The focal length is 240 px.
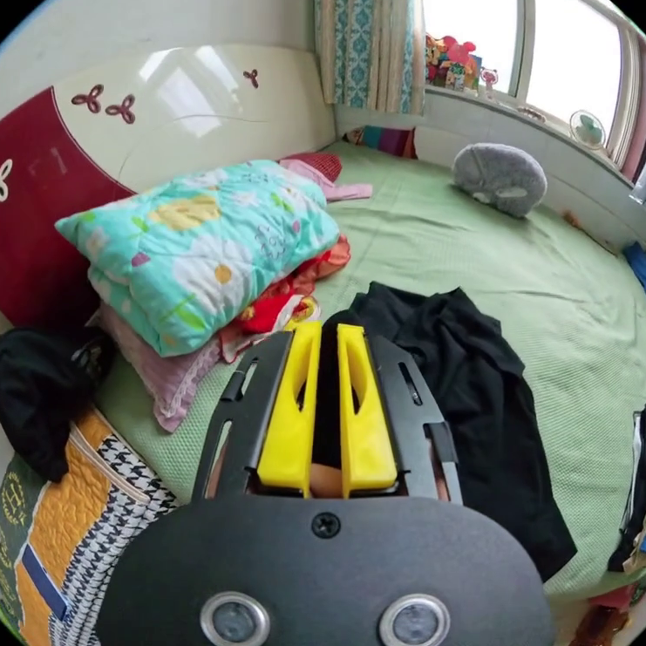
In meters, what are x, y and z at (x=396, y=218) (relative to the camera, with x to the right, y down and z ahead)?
(0.204, -0.296, 0.636)

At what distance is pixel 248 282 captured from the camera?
1.039 ft

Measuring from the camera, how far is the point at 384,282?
47.9cm

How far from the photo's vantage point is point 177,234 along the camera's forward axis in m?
0.26

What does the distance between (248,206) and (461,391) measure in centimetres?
40.5

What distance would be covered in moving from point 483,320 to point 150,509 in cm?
60.3

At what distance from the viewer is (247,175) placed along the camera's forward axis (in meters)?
0.41

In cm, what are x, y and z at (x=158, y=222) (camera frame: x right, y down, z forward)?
(-21.4, -13.2, 26.2)

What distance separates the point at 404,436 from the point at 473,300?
463 millimetres

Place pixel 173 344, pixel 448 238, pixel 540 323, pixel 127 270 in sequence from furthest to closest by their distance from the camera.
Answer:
pixel 448 238 > pixel 540 323 > pixel 173 344 > pixel 127 270

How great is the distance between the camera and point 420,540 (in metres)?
0.04

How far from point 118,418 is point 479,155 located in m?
1.23

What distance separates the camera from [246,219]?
32.4cm

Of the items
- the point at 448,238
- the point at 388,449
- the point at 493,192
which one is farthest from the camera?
the point at 493,192

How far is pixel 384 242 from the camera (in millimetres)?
567

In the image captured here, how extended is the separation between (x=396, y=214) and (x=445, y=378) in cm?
52.1

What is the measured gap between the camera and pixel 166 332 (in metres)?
0.24

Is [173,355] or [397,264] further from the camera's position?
[397,264]

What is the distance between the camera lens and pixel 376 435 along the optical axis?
0.07 m

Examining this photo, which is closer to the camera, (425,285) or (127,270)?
(127,270)

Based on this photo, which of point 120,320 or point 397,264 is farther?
point 397,264

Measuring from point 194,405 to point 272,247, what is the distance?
0.26 meters

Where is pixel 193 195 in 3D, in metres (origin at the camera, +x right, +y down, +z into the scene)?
(-0.203, -0.200, 0.323)
